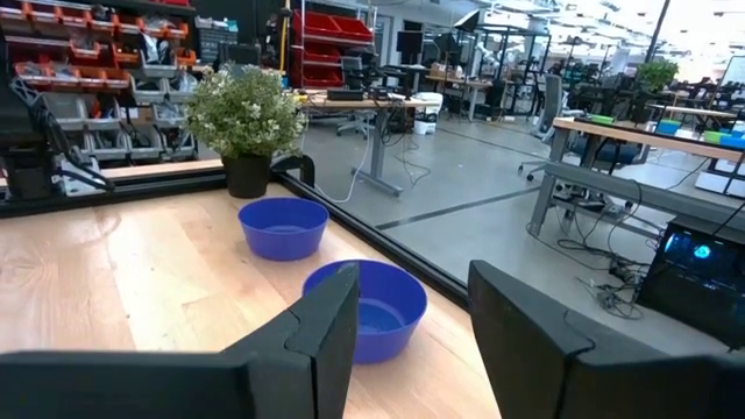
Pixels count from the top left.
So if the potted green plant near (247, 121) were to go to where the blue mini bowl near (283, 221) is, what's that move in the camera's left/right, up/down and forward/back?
0.058m to the right, 0.153m down, 0.010m back
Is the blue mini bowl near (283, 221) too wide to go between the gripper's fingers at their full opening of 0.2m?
nope
